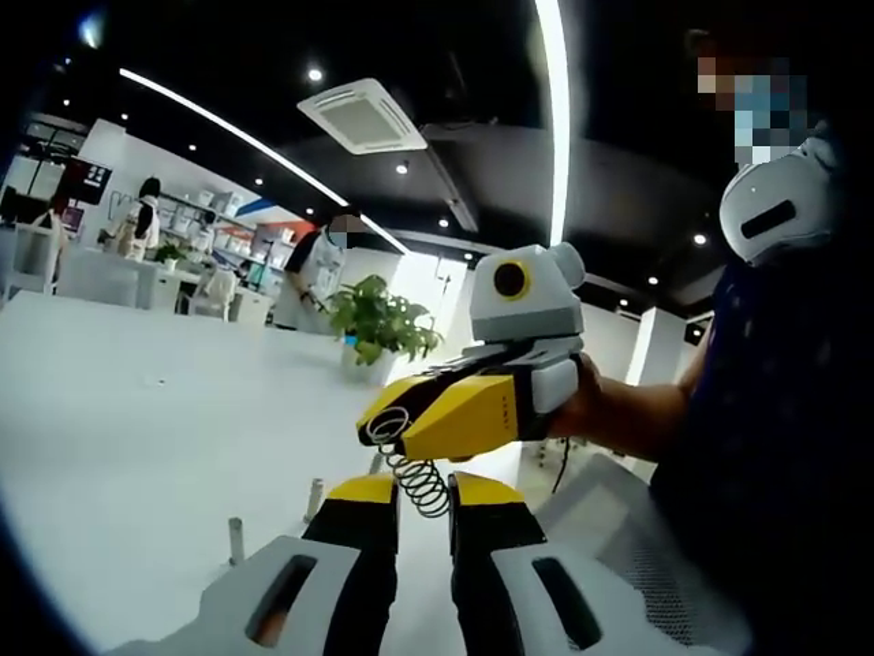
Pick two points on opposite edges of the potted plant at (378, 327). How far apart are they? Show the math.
Actual size ≈ 27.3 cm
Endpoints: (352, 286), (397, 356)
Apparent size = √((397 - 352)² + (356 - 286)²) = 83 px
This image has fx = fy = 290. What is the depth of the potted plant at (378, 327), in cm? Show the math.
Depth = focal length · actual size / apparent size = 290 · 27.3 / 83 = 95.4 cm
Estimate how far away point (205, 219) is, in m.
3.683
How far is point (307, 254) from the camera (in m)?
1.482
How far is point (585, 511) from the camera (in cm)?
26.2
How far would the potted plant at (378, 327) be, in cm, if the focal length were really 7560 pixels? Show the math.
Depth = focal length · actual size / apparent size = 7560 · 27.3 / 83 = 2486.6 cm
